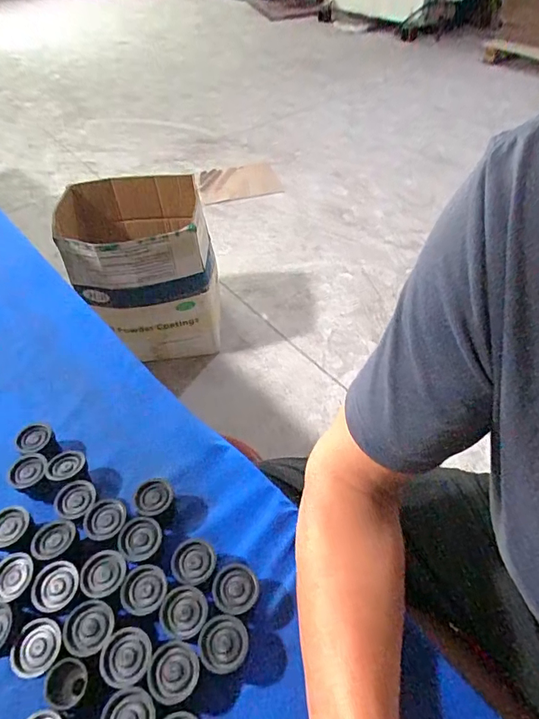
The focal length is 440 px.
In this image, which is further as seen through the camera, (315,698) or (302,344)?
(302,344)

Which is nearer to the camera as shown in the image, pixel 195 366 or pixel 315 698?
pixel 315 698

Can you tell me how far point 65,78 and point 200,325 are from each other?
1.472 m

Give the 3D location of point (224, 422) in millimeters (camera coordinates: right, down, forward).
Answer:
(-134, 189, 1309)

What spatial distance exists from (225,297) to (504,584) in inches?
52.87

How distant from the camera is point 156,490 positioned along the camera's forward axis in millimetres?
394

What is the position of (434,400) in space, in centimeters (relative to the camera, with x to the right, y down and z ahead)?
(10.6, 2.6, 28.3)

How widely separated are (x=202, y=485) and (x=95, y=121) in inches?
90.07

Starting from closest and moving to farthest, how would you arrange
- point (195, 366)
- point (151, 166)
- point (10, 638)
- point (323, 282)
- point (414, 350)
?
point (414, 350) → point (10, 638) → point (195, 366) → point (323, 282) → point (151, 166)

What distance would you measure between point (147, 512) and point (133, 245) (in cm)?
84.6

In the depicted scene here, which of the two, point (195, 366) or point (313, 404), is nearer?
point (313, 404)

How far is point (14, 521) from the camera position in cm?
37.9

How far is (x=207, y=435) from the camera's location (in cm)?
47.0

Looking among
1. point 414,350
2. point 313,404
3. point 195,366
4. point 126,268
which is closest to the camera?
point 414,350

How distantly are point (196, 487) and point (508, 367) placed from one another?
11.78 inches

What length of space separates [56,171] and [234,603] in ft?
7.215

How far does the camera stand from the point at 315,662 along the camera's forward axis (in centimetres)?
29.3

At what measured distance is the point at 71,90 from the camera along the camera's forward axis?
83.49 inches

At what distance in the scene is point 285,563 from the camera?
380mm

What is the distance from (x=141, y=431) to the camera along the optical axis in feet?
1.551

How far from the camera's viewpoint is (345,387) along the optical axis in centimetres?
136.0

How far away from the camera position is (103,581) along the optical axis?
1.129 ft

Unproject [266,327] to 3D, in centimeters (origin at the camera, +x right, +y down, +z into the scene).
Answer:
(-1.0, -11.4, 157.6)
